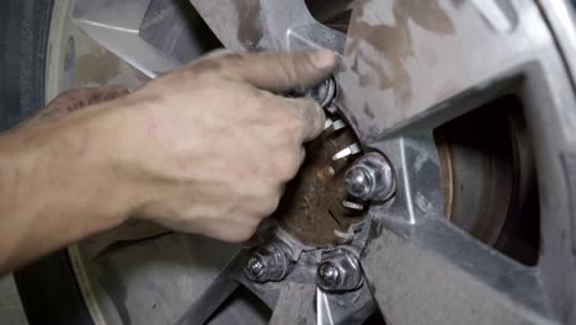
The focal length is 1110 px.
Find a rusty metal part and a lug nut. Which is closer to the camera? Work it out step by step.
Rusty metal part: pixel (320, 193), depth ≈ 70.7 cm
Lug nut: pixel (371, 179), depth ≈ 64.1 cm
Comparison: 64.1 < 70.7
Answer: lug nut
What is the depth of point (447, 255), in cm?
60.2
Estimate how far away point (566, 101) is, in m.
0.529
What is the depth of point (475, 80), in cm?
56.1
